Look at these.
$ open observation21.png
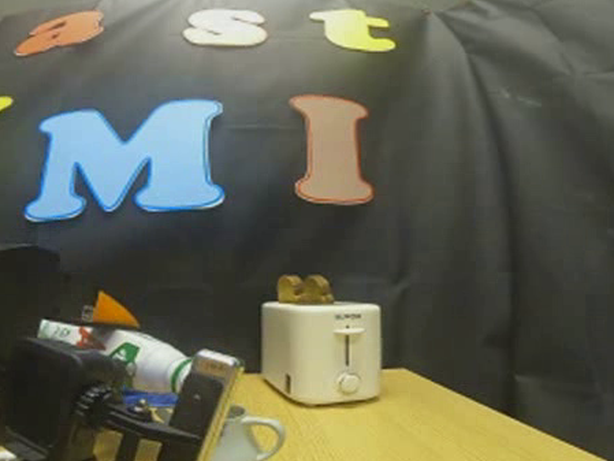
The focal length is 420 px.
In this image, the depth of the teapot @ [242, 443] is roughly 0.296 meters.
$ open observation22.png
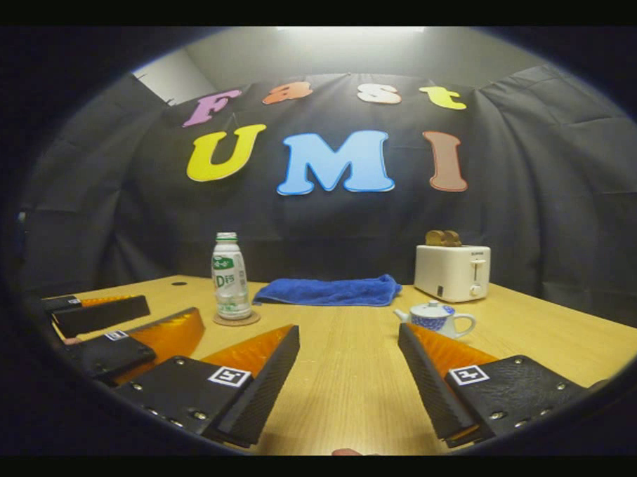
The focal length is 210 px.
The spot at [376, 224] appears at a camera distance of 0.633 meters.
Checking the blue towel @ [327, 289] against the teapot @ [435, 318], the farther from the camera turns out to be the blue towel.
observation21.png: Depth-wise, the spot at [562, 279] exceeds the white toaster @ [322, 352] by 0.138 meters.
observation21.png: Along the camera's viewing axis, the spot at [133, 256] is 0.667 meters out.
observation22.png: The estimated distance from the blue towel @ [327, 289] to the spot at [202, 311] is 0.311 meters.
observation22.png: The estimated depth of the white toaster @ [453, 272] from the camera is 0.425 meters.
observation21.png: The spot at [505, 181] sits 0.793 meters from the camera.
